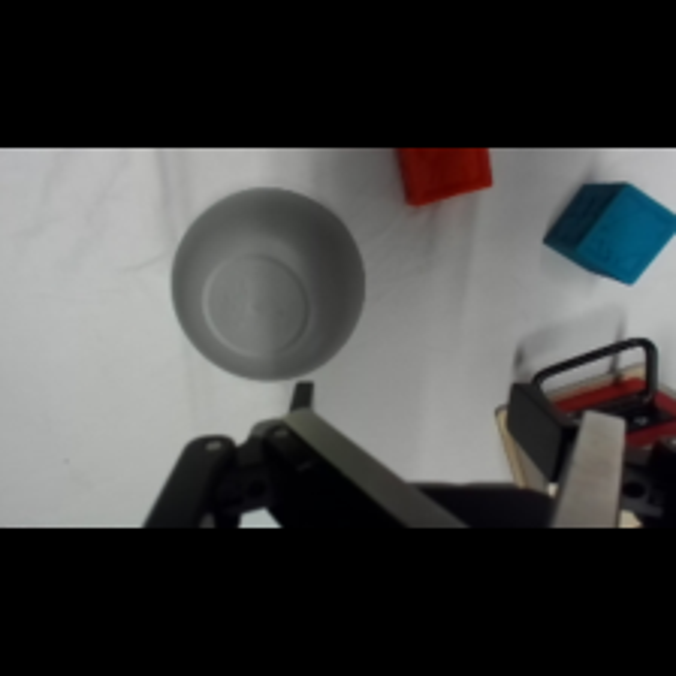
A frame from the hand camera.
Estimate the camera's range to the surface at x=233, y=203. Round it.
29 cm
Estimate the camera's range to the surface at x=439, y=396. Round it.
37 cm
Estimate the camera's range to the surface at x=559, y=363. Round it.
33 cm
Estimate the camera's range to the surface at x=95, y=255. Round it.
33 cm
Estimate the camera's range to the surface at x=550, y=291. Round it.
34 cm
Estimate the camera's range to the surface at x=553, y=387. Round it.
37 cm
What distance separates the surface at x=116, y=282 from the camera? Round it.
34 cm
